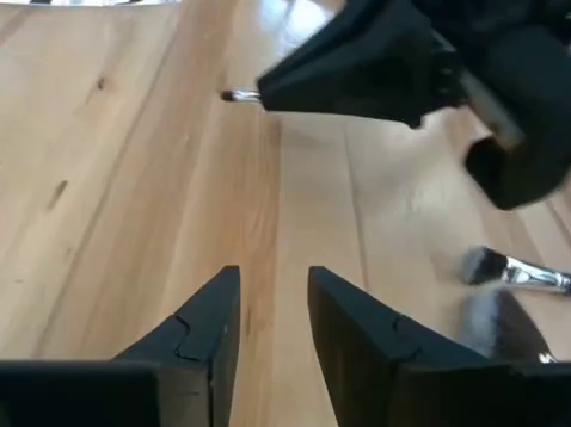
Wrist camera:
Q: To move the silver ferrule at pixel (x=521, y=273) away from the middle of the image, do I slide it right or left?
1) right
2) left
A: 1) right
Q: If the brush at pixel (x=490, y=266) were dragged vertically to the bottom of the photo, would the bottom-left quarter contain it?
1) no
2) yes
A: 1) no
